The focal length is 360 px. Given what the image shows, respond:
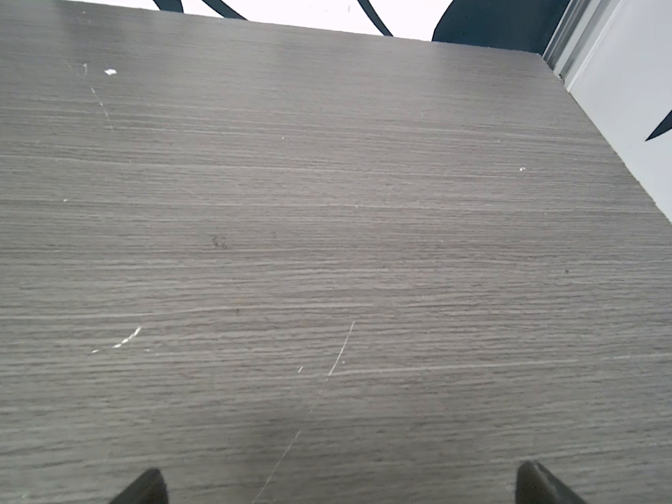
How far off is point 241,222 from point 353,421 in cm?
11.6

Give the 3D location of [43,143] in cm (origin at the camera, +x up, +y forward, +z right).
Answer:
(6.0, 22.3, -17.5)

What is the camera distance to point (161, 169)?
221 mm

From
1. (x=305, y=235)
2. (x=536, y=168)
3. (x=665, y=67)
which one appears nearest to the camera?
(x=305, y=235)

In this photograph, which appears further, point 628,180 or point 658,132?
point 658,132

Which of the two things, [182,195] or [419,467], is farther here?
[182,195]

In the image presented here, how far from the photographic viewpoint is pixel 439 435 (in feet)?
0.466

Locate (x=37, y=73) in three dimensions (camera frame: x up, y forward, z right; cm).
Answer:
(11.7, 26.6, -21.1)

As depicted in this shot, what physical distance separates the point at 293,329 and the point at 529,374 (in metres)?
0.114

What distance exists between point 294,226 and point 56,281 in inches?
4.49

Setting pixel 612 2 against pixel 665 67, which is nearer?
pixel 665 67

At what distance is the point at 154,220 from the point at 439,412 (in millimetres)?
169

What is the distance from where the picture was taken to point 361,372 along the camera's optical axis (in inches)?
6.12

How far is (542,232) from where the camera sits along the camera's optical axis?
0.746 feet

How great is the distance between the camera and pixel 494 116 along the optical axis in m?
0.309

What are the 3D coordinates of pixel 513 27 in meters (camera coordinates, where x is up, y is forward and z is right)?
(0.239, 0.416, 0.204)

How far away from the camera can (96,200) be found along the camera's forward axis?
20.0 cm

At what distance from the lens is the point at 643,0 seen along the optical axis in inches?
14.07

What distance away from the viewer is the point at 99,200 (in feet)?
0.655

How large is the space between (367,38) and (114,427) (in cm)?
37.4

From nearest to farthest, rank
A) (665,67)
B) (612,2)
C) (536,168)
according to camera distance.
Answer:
(536,168) → (665,67) → (612,2)

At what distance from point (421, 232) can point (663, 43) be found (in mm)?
331

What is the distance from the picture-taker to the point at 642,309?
19.8 cm
